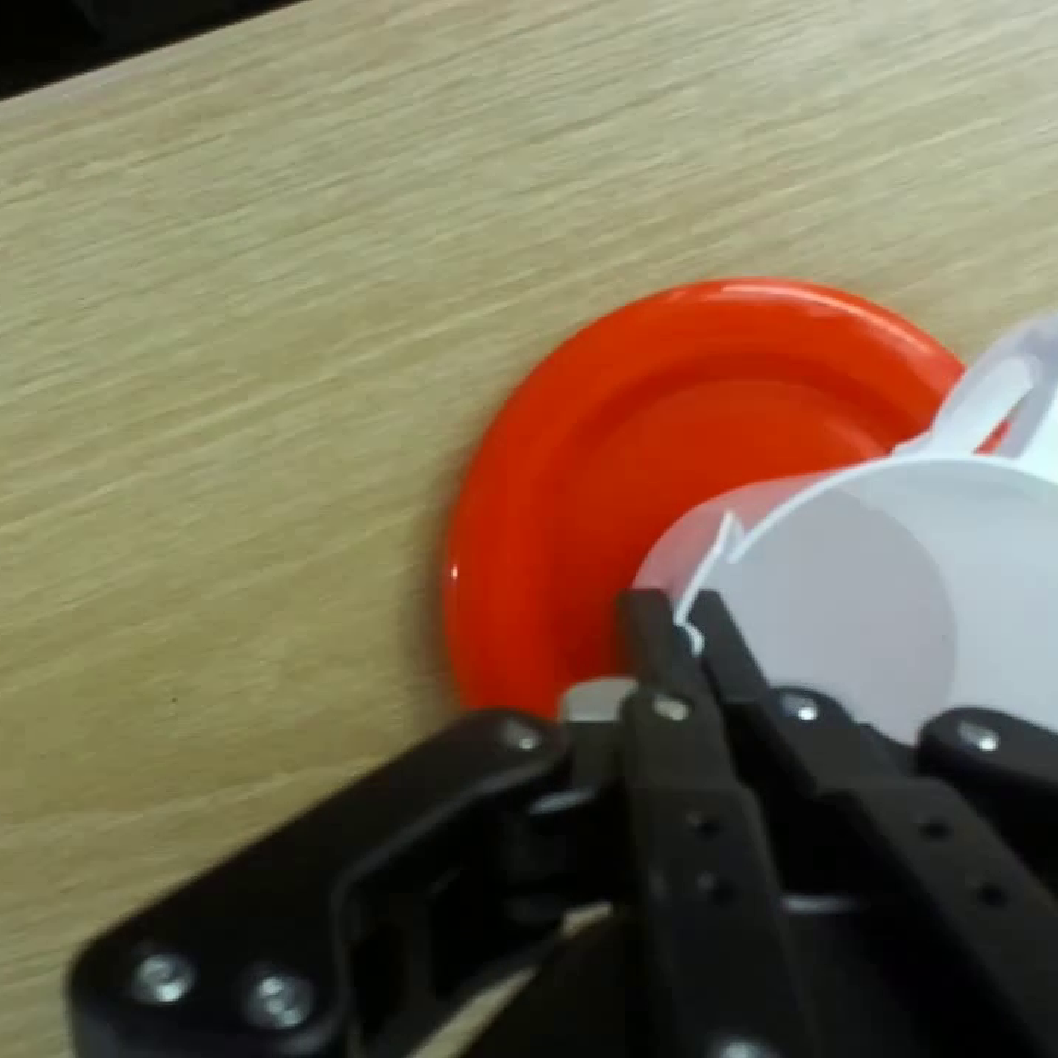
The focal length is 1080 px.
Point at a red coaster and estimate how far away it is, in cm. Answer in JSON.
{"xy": [559, 485], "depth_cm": 23.6}
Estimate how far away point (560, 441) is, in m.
0.235
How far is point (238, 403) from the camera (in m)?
0.238
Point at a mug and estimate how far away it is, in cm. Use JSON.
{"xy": [1057, 619], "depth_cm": 17.7}
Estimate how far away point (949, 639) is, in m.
0.188
